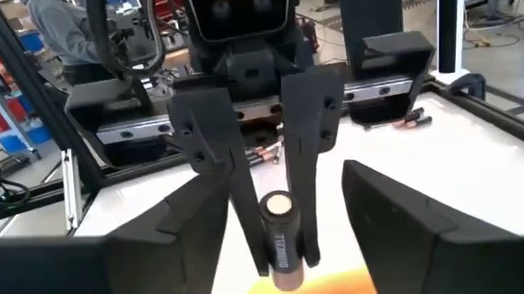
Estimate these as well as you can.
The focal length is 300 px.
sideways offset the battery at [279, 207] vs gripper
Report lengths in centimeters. left 0.4cm
